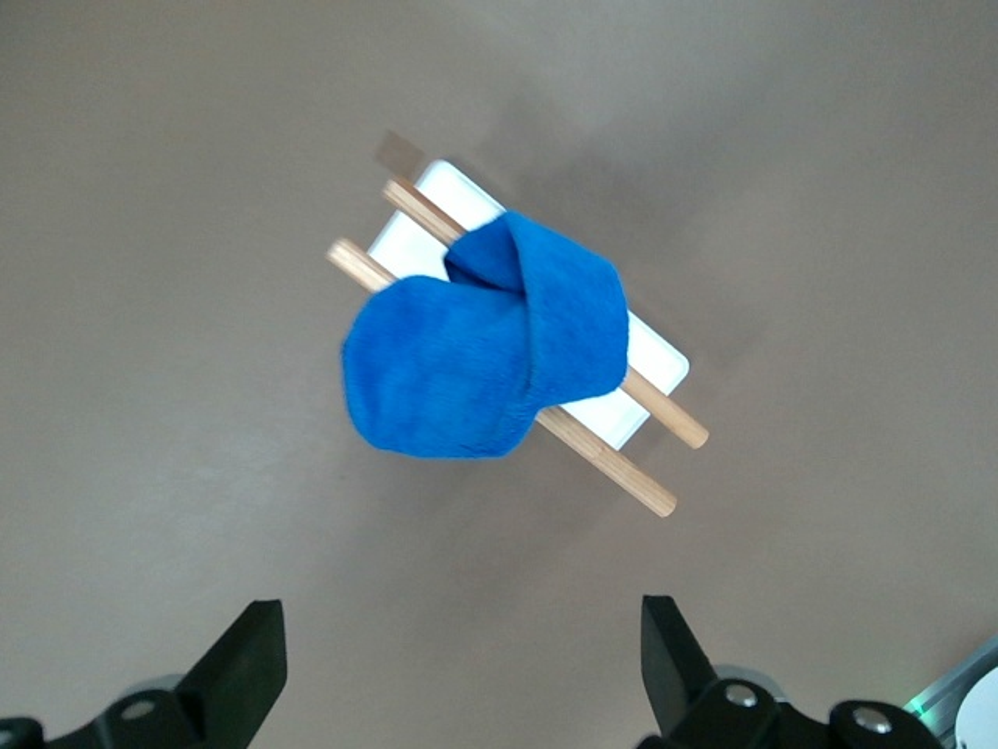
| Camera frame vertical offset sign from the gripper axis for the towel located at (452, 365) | up |
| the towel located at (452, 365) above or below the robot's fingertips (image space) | above |
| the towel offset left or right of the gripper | left by 1.4 cm |
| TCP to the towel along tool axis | 13.4 cm |
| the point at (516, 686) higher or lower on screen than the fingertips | lower |
